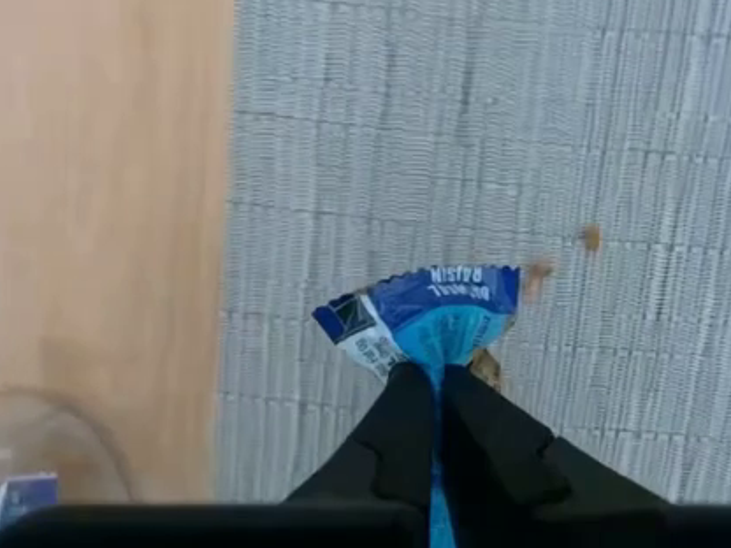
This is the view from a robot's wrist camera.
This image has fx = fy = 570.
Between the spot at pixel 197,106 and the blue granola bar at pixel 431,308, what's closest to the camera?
The blue granola bar at pixel 431,308.
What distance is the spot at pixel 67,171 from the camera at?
The depth is 16.3 cm.
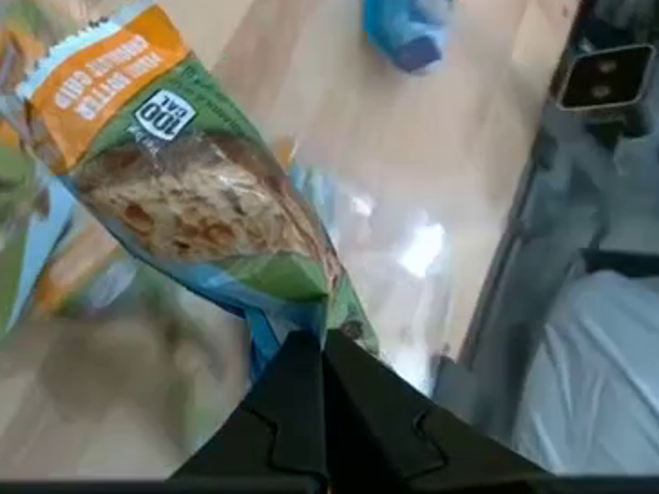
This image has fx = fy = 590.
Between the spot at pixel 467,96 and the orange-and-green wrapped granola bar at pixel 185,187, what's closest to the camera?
The orange-and-green wrapped granola bar at pixel 185,187.
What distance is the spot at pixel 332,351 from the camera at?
The depth is 9.6 cm.
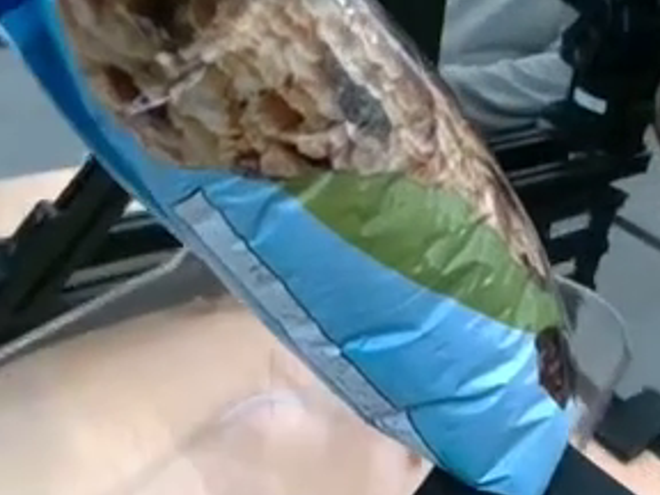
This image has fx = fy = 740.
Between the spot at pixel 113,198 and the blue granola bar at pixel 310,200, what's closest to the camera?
The blue granola bar at pixel 310,200.
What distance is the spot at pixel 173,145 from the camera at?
The depth is 7.8 cm.
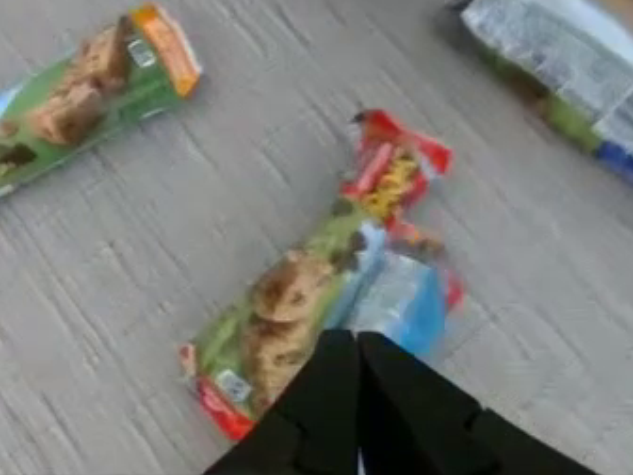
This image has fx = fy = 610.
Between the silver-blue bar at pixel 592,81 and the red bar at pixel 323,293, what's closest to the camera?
The red bar.
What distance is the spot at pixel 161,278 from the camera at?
The depth is 22.6 cm.
